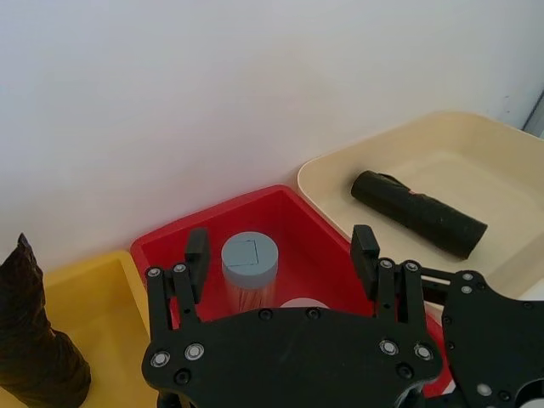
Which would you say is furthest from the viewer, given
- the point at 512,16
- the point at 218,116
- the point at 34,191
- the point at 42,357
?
the point at 512,16

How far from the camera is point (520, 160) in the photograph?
488 millimetres

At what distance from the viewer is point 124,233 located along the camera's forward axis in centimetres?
32.8

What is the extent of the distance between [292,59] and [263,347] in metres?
0.29

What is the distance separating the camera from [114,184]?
0.29 meters

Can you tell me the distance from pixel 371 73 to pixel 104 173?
308mm

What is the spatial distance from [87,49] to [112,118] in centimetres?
5.2

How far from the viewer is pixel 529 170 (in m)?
0.48

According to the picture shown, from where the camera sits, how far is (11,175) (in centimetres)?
24.5

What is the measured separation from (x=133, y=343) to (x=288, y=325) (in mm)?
268

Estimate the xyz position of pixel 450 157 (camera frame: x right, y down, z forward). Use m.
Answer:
(0.299, -0.084, 0.559)

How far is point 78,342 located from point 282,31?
0.35 m

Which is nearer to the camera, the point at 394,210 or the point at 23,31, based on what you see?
the point at 23,31

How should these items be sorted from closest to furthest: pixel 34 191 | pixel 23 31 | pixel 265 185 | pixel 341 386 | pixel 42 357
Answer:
1. pixel 341 386
2. pixel 23 31
3. pixel 42 357
4. pixel 34 191
5. pixel 265 185

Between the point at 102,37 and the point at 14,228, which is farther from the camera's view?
the point at 14,228

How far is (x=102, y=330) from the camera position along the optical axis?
0.33 metres

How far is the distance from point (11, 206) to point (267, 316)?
0.830 ft

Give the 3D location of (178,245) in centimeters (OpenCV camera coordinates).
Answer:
(-9.7, 3.9, 34.6)

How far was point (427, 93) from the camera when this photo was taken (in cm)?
47.8

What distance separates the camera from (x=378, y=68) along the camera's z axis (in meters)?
0.39

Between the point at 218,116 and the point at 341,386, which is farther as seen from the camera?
the point at 218,116

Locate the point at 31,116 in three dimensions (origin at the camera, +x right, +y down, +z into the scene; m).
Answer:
(-0.168, -0.064, 0.231)

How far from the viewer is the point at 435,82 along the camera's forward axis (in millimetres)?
473
